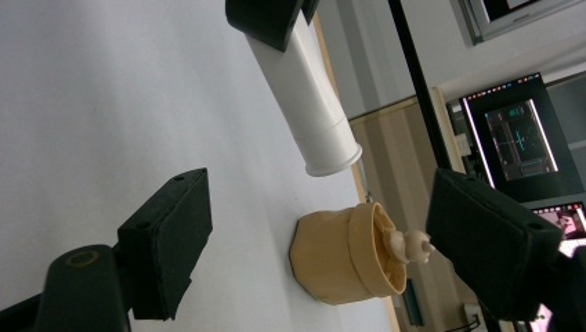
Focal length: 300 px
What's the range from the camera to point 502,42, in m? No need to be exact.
1.2

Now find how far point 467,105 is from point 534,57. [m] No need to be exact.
0.3

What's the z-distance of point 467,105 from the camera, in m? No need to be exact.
1.5

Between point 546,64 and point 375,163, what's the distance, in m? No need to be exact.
0.9

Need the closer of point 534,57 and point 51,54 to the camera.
point 51,54

